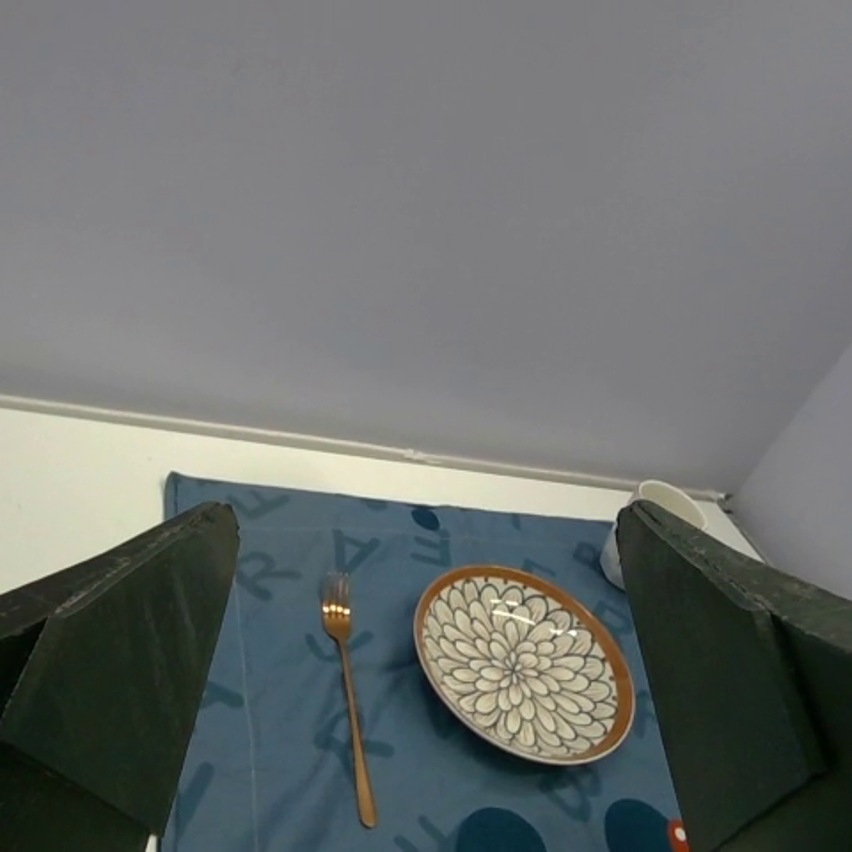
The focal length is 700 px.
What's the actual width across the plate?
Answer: 8.1 inches
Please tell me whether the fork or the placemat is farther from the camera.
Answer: the fork
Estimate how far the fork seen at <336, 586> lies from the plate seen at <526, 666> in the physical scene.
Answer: 7.2 inches
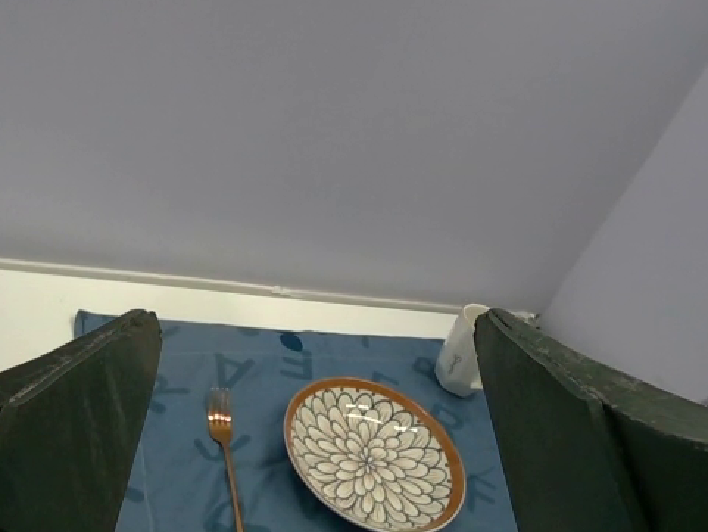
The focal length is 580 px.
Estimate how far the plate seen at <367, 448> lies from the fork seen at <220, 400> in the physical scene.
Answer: 6.7 inches
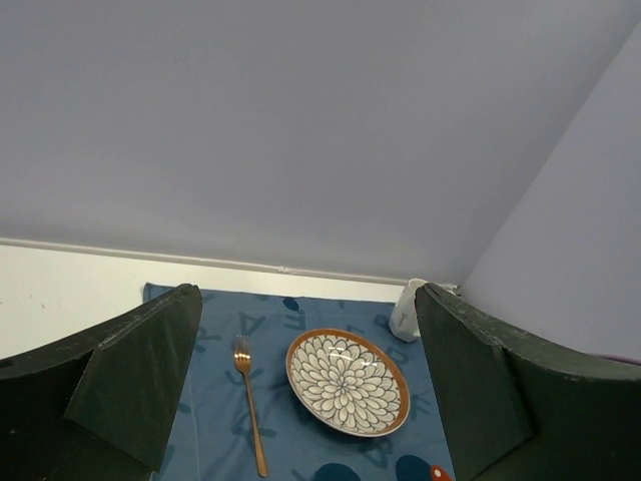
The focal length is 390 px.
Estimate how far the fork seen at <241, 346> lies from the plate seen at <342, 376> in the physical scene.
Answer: 6.7 inches
